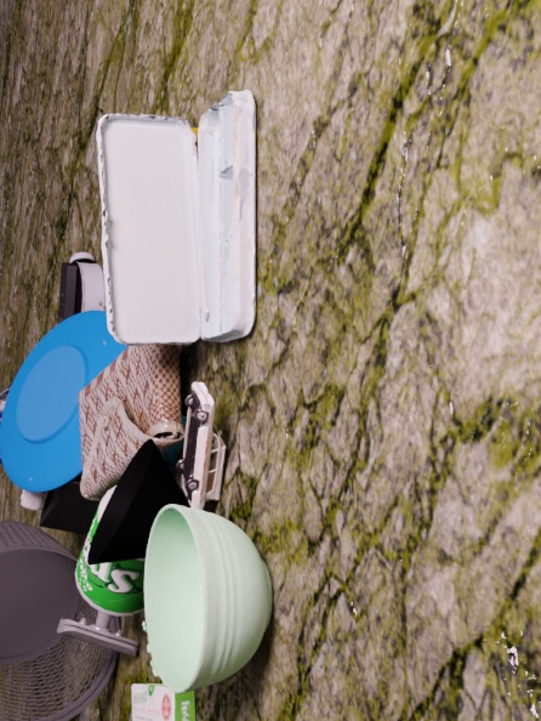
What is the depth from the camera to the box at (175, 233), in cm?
94.3
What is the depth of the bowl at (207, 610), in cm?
89.6
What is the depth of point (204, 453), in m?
0.949
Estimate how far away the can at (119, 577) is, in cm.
110.5
